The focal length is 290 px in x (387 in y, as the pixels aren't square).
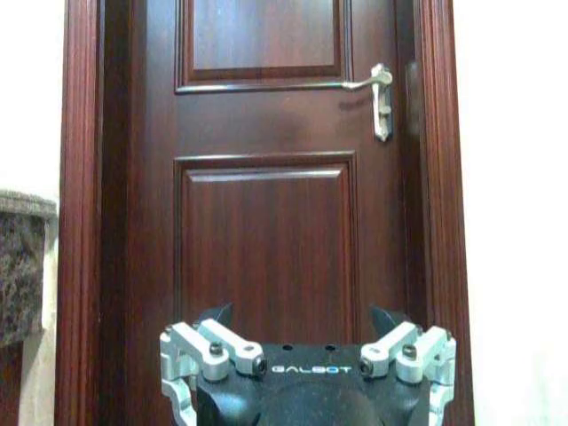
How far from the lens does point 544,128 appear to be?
1.948 ft

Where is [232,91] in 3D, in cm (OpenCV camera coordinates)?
(-14.0, -23.2, 71.4)

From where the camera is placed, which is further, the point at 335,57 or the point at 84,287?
the point at 335,57

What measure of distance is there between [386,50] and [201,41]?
46.7cm

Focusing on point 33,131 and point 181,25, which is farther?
point 181,25

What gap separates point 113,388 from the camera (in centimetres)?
61.9

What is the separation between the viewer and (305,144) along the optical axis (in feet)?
2.309

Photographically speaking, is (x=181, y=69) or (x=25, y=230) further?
(x=181, y=69)

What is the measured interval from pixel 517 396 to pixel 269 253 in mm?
550

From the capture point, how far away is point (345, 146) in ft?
2.308

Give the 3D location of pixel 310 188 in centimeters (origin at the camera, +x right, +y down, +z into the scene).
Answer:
(5.4, -5.0, 69.9)

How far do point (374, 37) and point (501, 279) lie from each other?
50.6 centimetres

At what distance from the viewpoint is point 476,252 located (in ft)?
1.905

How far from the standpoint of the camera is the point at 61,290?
22.67 inches

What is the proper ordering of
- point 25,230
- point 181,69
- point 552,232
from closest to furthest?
point 25,230
point 552,232
point 181,69

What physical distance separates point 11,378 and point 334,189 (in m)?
0.713

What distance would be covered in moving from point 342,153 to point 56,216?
62.4 cm

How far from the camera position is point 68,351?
0.567 metres

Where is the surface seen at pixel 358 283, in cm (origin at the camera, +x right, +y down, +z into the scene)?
(16.7, 12.1, 68.3)

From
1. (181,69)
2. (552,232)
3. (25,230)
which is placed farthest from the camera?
(181,69)

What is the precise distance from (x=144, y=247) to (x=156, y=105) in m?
0.265

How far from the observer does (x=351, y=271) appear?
68.6 cm

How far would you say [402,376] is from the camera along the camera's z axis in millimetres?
122
